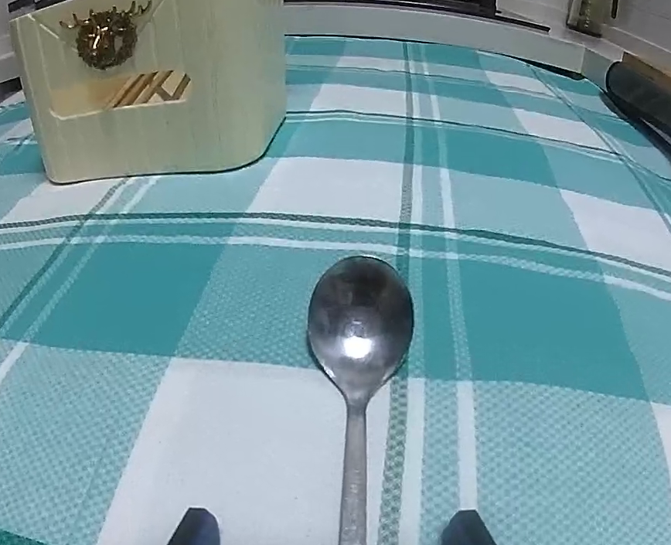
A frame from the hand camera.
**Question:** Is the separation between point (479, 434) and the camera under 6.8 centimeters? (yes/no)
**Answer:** No

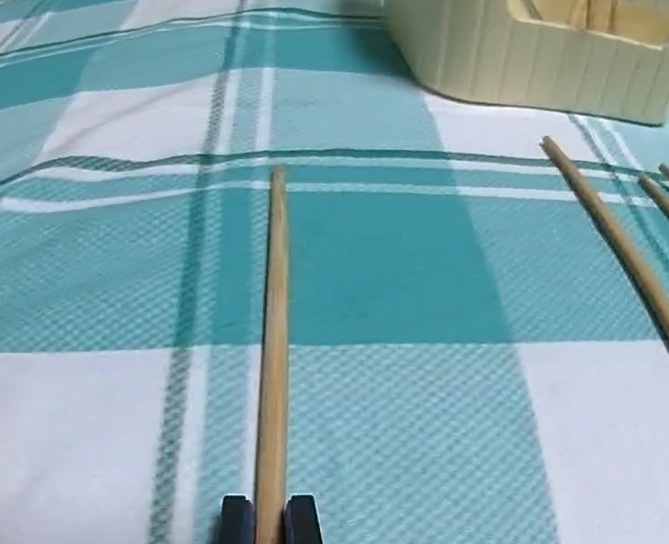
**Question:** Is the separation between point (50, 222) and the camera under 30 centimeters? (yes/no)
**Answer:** Yes

